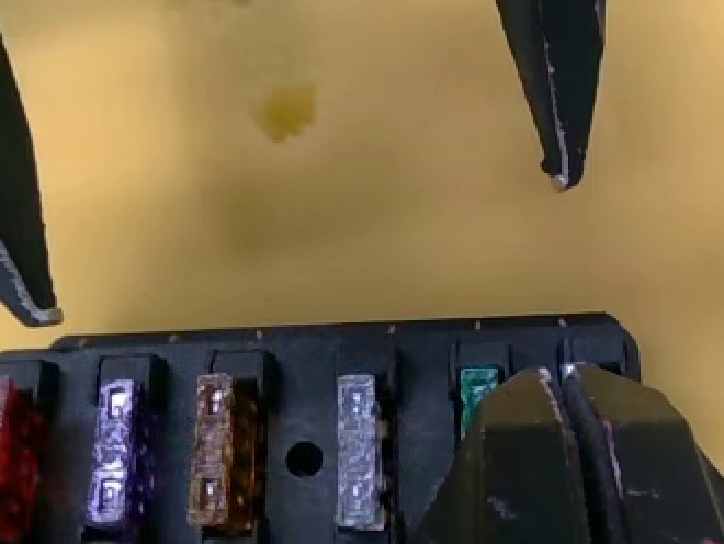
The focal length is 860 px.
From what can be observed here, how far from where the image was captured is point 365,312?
146 mm

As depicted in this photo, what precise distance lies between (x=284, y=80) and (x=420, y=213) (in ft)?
0.128

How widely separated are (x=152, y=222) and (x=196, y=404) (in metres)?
0.057

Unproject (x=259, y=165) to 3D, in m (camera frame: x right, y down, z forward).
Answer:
(-0.018, -0.019, 0.161)

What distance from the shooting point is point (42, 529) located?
0.114 metres

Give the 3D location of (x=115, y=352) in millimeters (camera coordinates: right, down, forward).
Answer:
(-33, 11, 123)

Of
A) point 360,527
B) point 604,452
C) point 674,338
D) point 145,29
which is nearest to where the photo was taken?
point 604,452

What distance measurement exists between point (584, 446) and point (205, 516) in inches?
1.93

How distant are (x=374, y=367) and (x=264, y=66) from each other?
0.078m

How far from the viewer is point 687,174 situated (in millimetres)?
145

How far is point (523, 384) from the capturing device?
0.093 m

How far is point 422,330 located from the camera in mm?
120

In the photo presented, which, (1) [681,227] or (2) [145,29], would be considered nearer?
(1) [681,227]

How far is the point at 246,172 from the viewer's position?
0.161m

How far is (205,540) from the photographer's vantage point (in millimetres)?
107

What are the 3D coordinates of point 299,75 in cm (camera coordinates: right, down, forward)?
(-1.1, -3.6, 16.8)

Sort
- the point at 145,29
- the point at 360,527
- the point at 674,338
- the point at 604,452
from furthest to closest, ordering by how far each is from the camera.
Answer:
the point at 145,29 → the point at 674,338 → the point at 360,527 → the point at 604,452

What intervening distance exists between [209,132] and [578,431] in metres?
0.103

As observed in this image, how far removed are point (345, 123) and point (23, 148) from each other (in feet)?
0.192

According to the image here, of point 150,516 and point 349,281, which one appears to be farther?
point 349,281

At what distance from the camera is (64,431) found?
0.393 ft

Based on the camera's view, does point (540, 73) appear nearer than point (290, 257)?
Yes

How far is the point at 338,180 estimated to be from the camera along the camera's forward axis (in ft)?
0.515
